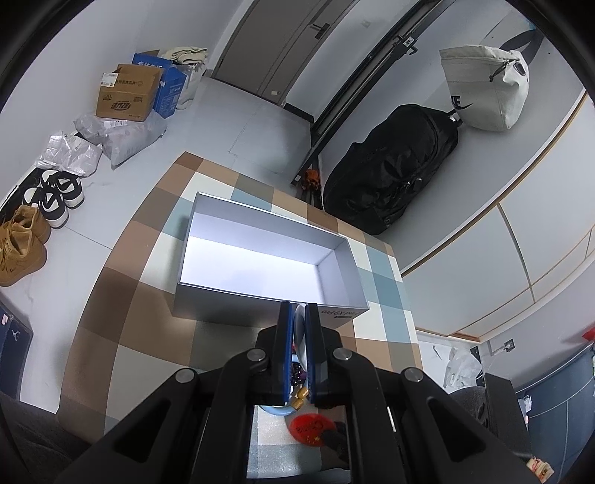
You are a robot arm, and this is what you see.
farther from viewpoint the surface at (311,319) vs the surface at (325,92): the surface at (325,92)
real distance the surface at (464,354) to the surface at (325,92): 259.0 centimeters
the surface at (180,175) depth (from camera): 27.1 centimeters
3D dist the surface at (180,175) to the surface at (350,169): 48.6 centimeters
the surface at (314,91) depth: 193.3 centimeters
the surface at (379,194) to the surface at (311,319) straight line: 51.9 centimeters
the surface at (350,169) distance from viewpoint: 61.8 centimeters
